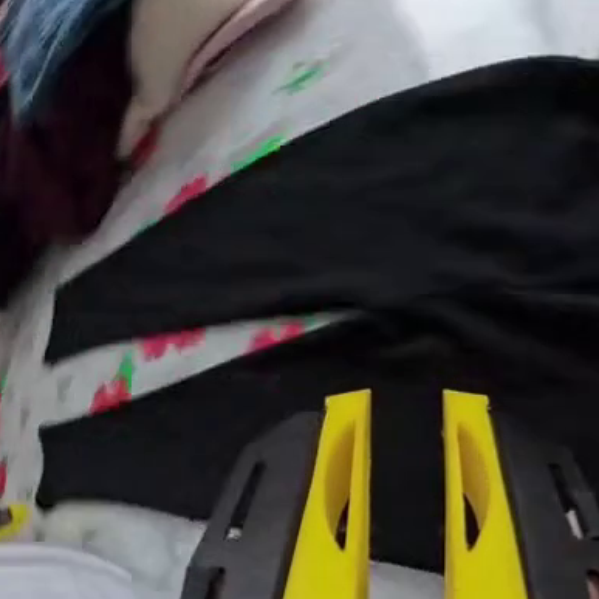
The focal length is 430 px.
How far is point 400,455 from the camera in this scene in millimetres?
271

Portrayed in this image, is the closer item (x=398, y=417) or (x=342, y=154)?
(x=398, y=417)

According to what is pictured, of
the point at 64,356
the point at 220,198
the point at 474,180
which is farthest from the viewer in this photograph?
the point at 64,356

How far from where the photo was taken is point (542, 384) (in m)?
0.23

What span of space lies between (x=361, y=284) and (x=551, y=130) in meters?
0.18

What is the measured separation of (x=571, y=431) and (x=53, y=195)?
0.86m

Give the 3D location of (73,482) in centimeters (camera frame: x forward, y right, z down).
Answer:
(55.3, -33.7, 23.9)

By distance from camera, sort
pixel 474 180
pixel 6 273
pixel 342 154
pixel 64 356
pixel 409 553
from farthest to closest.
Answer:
pixel 6 273, pixel 64 356, pixel 342 154, pixel 474 180, pixel 409 553

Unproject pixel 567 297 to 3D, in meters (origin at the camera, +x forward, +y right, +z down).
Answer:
(0.234, 0.161, -0.008)

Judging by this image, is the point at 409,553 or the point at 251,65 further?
the point at 251,65

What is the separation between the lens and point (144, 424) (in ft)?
1.56

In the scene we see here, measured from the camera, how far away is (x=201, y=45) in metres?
0.63

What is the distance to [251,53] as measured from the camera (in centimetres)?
61.3

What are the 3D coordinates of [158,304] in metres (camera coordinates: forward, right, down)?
(0.515, -0.167, 0.001)

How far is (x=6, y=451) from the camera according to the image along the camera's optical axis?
84.6cm

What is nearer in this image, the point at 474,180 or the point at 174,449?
the point at 474,180

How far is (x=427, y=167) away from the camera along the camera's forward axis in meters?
0.33

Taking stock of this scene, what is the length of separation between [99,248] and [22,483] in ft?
1.59

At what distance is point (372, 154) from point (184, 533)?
391 millimetres

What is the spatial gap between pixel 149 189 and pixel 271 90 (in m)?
0.24

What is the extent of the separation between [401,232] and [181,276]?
269 mm

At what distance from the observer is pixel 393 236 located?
33.2 cm

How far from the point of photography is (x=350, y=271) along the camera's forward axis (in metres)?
0.34
